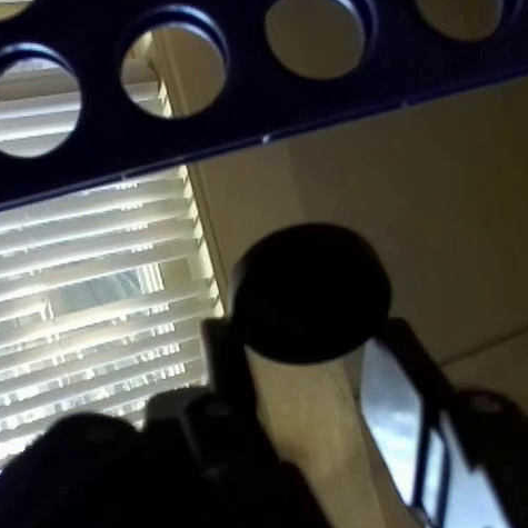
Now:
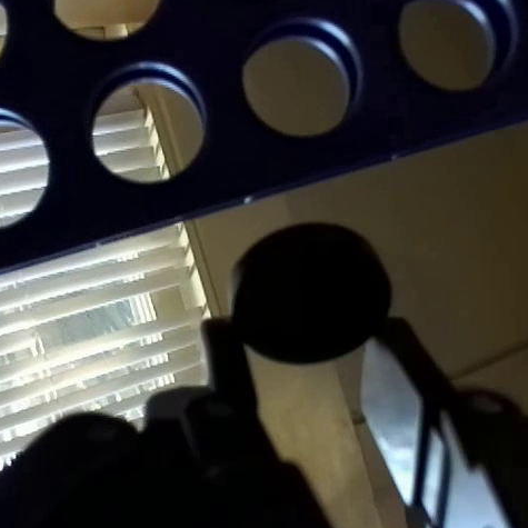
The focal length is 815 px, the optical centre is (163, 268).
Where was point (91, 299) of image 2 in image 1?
[100, 267]
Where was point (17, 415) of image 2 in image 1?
[18, 379]
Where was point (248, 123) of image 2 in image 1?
[269, 64]
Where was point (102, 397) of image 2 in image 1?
[102, 365]
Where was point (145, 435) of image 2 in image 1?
on the gripper
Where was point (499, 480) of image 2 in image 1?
on the gripper
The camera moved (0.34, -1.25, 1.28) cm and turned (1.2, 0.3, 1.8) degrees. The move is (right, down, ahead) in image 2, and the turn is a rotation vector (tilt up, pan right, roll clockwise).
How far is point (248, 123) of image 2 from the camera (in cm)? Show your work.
Match in image 1: (269, 64)
Lens distortion: small
Without the rotation = (269, 64) rotated by (-1.2, -0.3, -1.8) degrees = (258, 79)
Shift in y = 79 - 123 = -44 px
Pixels from centre = 79 - 268 = -189 px
Depth = (focal length · move down - pixels from centre · move ahead) / shift = (815 · (-1.25) - (-189) · 1.28) / (-44) = (-1018.75 - (-241.92)) / (-44) = -776.83 / (-44) = 17.7 cm
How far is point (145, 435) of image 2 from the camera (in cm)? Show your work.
Match in image 1: it moves with the camera, so can't triangulate
Depth ≈ 12.9 cm
